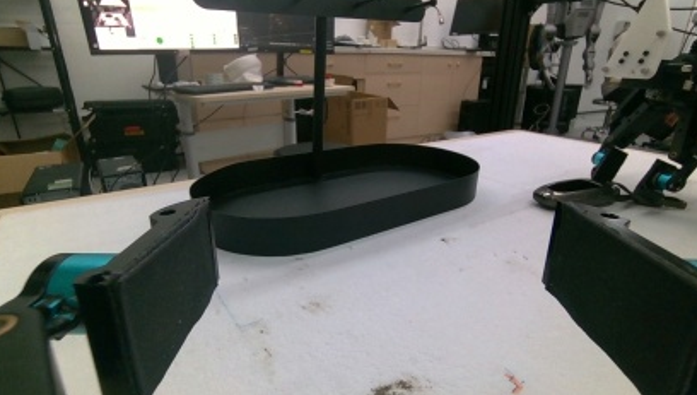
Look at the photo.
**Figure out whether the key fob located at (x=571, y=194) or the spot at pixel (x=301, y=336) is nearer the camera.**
The spot at pixel (x=301, y=336)

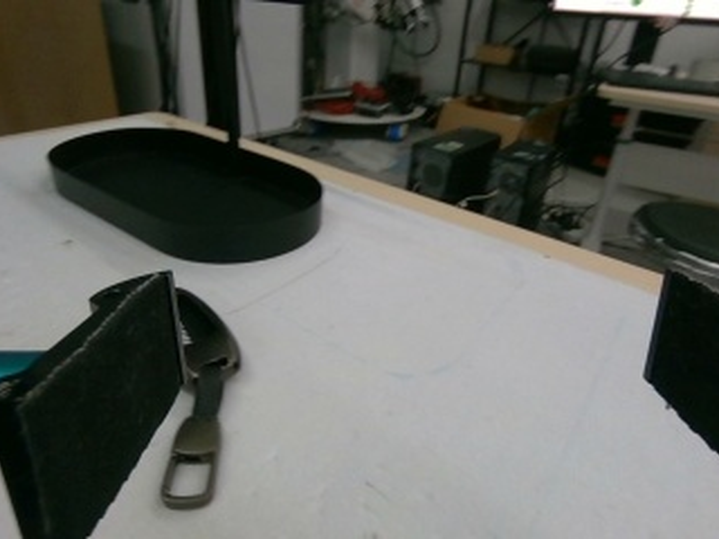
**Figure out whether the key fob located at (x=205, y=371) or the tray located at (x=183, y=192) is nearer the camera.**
The key fob

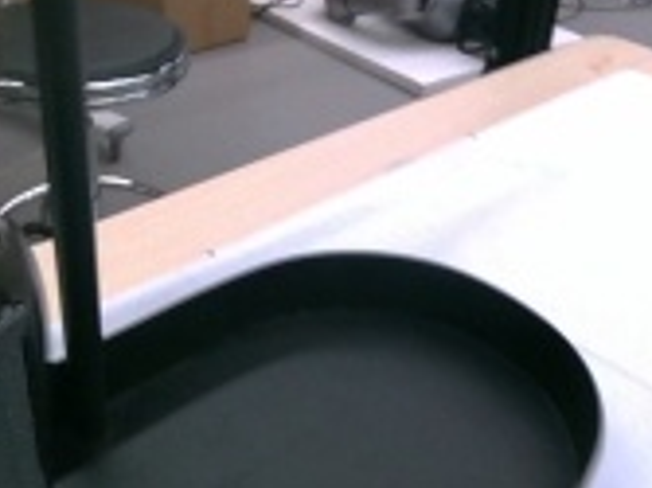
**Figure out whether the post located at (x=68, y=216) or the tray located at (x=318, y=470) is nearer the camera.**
The post

